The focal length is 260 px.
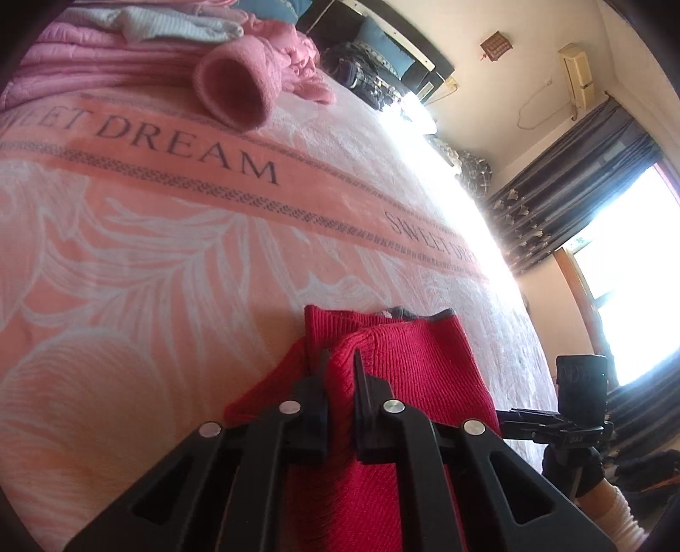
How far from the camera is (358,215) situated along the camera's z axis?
28.1cm

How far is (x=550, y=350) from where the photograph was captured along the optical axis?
73.22 inches

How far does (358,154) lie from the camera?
1.341ft

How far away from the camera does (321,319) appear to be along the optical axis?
162 millimetres

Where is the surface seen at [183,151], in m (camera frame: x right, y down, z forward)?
(-0.128, -0.113, 0.165)

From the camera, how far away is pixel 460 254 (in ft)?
1.572

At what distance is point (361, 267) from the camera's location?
9.20 inches

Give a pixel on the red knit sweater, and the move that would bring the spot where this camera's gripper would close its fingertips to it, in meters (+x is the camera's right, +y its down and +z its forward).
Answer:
(404, 374), offset (0.047, 0.027, 0.046)

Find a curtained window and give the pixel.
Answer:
(616, 254)

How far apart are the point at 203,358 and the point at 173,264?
0.182 ft

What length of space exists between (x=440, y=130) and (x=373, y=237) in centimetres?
208.3

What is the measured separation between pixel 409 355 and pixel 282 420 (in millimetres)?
139

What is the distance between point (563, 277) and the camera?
1807 millimetres

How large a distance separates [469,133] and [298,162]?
2.312m

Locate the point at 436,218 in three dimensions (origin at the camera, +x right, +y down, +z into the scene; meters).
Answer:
(0.201, -0.147, 0.502)

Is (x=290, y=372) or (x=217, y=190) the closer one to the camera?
(x=290, y=372)

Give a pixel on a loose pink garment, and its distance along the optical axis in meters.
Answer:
[238,85], 0.176 meters

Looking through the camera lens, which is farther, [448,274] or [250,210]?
[448,274]

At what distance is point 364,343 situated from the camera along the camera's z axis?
167mm

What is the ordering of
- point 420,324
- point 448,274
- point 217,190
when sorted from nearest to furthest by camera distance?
1. point 217,190
2. point 420,324
3. point 448,274
